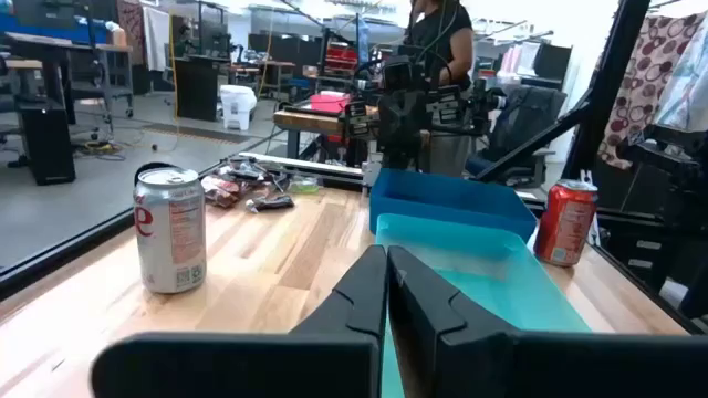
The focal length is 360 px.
Checking: how far is the spot at [573, 223] from my camera right now? Measure in meters. Return JSON.

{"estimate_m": 0.52}

How distant is the spot at [573, 223] from the spot at [499, 43]? Measure in meters. Return JSON.

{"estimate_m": 4.17}

I want to know how far the spot at [211, 53] is from the camera. Measure in meters. Return JSON.

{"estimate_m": 4.82}

